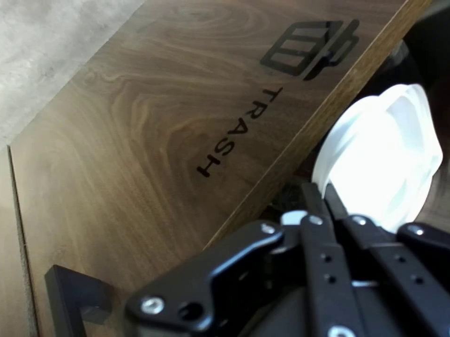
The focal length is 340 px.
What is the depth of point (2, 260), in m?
0.335
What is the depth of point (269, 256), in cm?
11.8
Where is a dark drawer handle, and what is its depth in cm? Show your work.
Location: (76, 299)
Opposite edges: (48, 300), (113, 300)
Size in the image = 113 - 48 = 65 px
True size ≈ 3.7 cm
Distance from the camera = focal length * true size / size in the image = 340 * 3.7 / 65 = 19.4 cm
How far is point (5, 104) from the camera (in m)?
0.616
